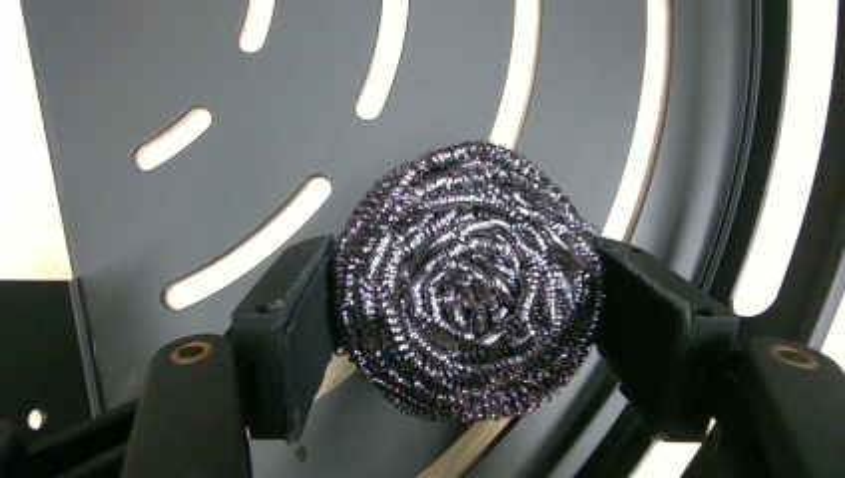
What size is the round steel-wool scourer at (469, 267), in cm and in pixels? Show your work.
True size ~ 4.7 cm
Edges: (469, 142), (469, 421)
Size in the image = 421 - 142 = 279 px
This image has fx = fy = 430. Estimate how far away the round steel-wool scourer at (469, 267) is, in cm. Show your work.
Depth = focal length * true size / size in the image = 430 * 4.7 / 279 = 7.2 cm
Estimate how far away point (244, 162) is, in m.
0.13
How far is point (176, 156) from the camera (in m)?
0.13
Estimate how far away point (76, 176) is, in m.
0.12
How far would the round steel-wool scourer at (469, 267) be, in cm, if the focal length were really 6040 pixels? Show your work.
Depth = focal length * true size / size in the image = 6040 * 4.7 / 279 = 101.7 cm
